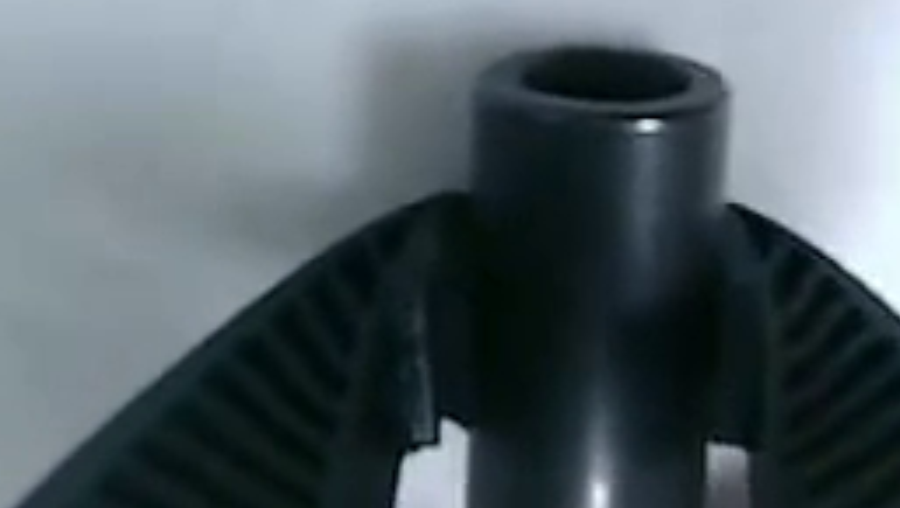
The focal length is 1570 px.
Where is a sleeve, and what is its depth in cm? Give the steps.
Location: (597, 352)
Edges: (474, 308), (719, 316)
Size in the image = sqrt((719 - 474)^2 + (316 - 308)^2) = 245 px
Real size: about 2.0 cm
Depth = focal length * real size / size in the image = 1570 * 2.0 / 245 = 12.8 cm
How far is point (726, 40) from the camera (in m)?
0.128
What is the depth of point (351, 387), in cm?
10.8
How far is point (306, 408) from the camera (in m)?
0.105
